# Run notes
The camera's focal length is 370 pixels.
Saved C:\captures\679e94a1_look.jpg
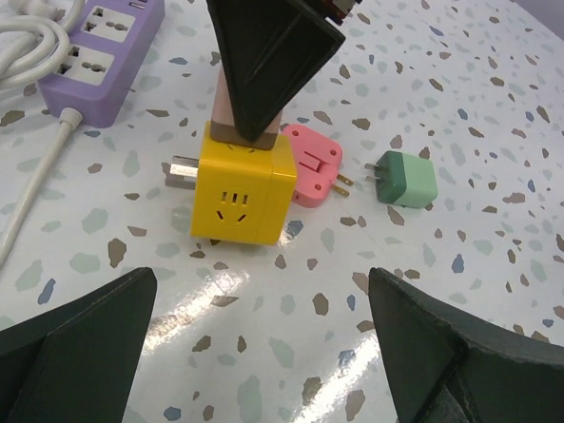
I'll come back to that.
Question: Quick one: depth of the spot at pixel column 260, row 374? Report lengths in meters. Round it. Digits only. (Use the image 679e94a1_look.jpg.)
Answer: 0.23

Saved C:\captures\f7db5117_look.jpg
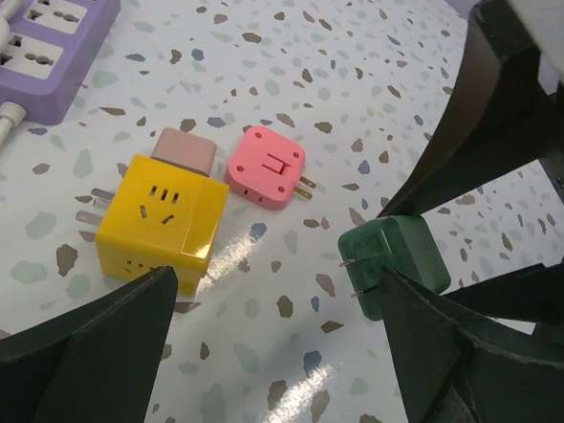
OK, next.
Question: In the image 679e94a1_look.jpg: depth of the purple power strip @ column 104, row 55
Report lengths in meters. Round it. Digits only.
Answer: 0.28

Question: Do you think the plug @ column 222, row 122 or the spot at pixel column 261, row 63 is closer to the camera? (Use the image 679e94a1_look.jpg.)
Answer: spot at pixel column 261, row 63

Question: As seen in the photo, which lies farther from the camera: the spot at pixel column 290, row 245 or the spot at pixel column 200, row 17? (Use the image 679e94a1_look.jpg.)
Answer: spot at pixel column 200, row 17

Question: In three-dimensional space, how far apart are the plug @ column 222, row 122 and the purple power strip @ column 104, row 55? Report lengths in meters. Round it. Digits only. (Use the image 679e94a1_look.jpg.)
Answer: 0.14

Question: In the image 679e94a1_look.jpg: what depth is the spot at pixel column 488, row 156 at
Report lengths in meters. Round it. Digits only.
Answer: 0.39

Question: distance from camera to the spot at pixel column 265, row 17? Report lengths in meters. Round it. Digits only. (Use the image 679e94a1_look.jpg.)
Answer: 0.18

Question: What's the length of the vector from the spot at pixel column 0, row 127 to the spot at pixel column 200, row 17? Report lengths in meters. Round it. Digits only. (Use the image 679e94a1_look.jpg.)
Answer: 0.21

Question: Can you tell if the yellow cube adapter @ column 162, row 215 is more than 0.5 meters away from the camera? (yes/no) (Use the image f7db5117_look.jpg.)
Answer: No

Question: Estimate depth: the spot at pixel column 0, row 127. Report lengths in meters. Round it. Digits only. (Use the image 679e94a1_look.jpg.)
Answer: 0.27

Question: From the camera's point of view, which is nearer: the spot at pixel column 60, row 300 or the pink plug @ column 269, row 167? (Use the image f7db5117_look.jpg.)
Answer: spot at pixel column 60, row 300

